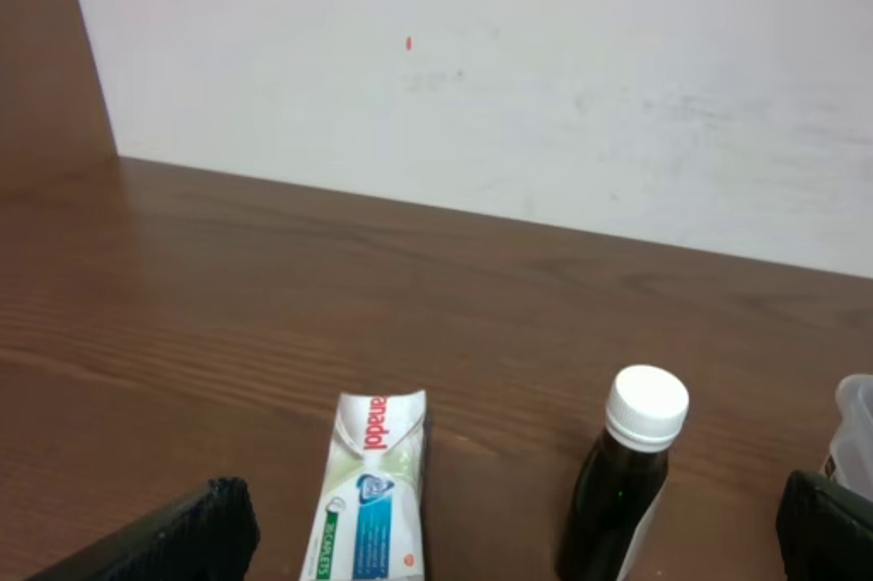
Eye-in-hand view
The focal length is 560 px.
Since the dark bottle won't move, the white Panadol box at [365, 551] must go to the right in the image to meet it.
With respect to the fingertips, the white cap at [648, 396] shows up on the right side of the frame.
For the white Panadol box at [365, 551] versus the white cap at [648, 396] in the camera frame, the vertical direction is down.
